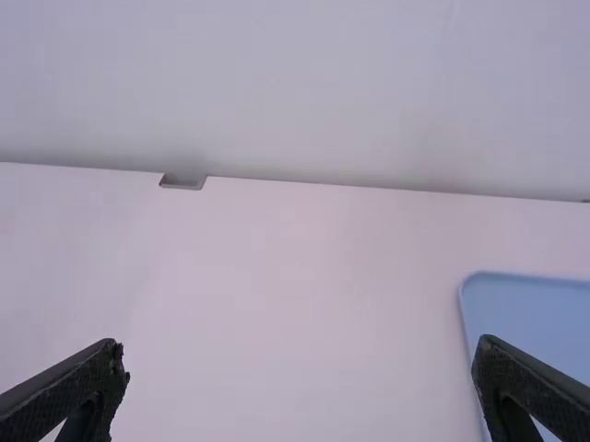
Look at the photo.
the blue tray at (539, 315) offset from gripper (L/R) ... 0.24 m to the right.
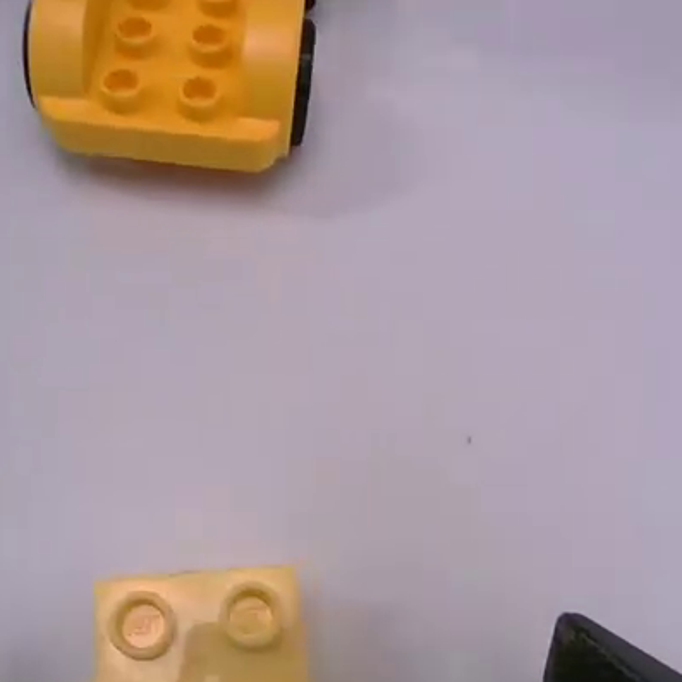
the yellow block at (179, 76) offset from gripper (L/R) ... 0.02 m to the left.
